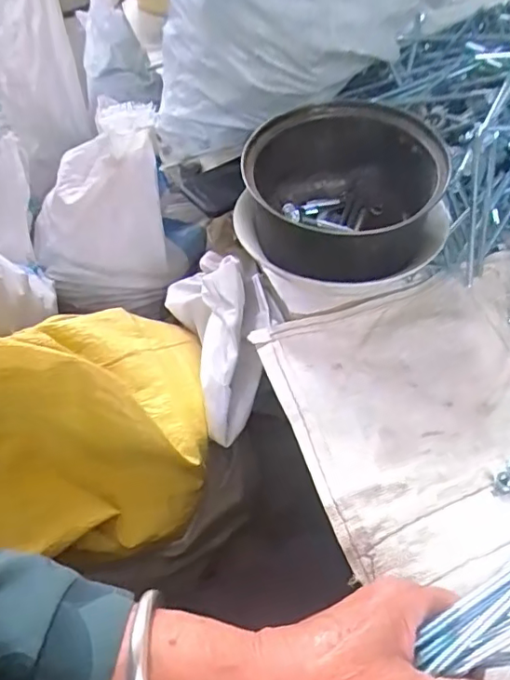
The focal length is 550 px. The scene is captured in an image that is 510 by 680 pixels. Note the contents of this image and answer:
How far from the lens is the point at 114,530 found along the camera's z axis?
49.2 centimetres

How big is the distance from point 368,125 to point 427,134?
63 millimetres

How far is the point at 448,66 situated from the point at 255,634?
0.621 meters

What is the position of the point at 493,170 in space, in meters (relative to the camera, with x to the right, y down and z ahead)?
(0.236, -0.168, 0.547)

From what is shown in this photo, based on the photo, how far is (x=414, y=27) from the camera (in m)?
0.656

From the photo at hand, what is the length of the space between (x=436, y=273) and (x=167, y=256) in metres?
0.396

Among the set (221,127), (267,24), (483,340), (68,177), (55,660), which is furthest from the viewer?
(68,177)

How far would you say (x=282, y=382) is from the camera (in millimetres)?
451

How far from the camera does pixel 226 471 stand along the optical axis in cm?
60.7

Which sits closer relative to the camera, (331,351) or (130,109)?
(331,351)

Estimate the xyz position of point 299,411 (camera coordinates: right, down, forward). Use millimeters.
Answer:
(35, 57, 435)

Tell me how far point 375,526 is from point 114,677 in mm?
188

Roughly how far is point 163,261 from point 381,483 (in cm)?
50.1

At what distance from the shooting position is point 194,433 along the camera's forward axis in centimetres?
55.2

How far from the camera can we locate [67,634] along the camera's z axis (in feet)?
0.886

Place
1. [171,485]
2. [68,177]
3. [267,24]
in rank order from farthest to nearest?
[68,177]
[267,24]
[171,485]

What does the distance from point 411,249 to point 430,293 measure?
44mm

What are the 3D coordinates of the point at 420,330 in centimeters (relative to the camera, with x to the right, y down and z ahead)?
(14.4, -0.8, 47.7)

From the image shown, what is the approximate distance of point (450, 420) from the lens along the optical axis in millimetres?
425

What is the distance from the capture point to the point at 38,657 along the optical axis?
0.862 feet

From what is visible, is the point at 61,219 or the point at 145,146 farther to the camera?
the point at 61,219

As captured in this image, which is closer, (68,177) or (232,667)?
(232,667)

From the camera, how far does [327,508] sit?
1.259 ft
